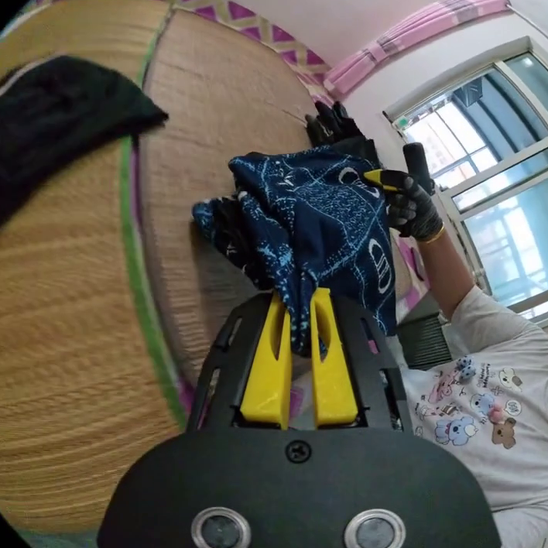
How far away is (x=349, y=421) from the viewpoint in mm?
56

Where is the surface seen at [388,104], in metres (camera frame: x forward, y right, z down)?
(1.352, 0.901, -1.453)

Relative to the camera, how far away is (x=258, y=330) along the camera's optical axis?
9.1 centimetres

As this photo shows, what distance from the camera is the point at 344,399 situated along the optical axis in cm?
6.2

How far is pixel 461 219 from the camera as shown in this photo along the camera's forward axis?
123.0 centimetres

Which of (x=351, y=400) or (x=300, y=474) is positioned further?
(x=351, y=400)

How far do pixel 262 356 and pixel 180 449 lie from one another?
44 millimetres

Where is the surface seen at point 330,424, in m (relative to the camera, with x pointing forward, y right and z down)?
(0.057, 0.016, 0.047)

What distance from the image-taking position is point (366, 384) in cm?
6.4

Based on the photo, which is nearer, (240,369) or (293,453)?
(293,453)

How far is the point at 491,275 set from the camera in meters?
1.144

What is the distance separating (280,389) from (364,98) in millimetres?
2278

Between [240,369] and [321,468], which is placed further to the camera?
[240,369]

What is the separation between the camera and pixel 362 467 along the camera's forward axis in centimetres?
3.7

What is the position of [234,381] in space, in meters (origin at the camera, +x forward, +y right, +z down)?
(0.070, -0.015, 0.037)

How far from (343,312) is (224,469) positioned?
7.8 centimetres

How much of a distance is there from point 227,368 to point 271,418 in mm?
25

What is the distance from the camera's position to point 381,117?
56.03 inches

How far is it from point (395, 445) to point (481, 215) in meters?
1.960

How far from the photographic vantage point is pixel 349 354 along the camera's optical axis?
0.249 ft
